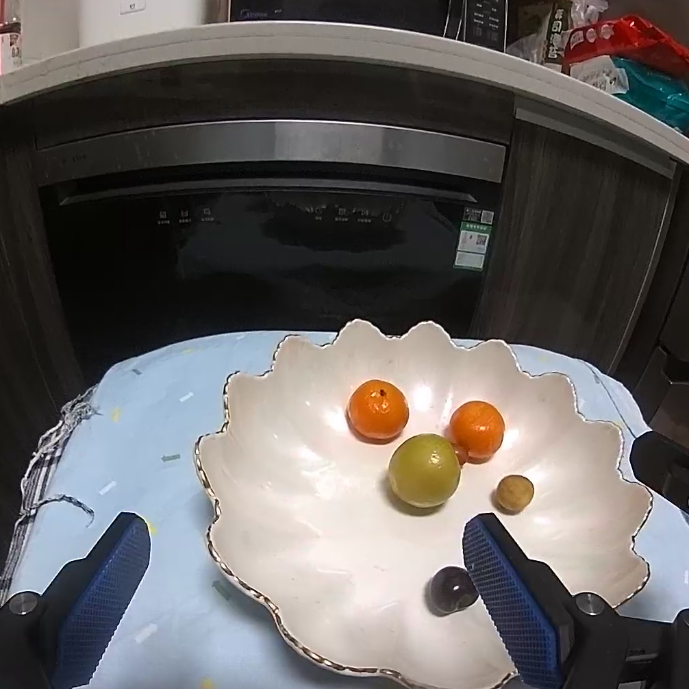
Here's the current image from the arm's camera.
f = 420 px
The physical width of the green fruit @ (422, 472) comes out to 5 centimeters.
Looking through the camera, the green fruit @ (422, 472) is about 25 centimeters away.
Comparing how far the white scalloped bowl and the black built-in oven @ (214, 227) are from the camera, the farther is the black built-in oven.
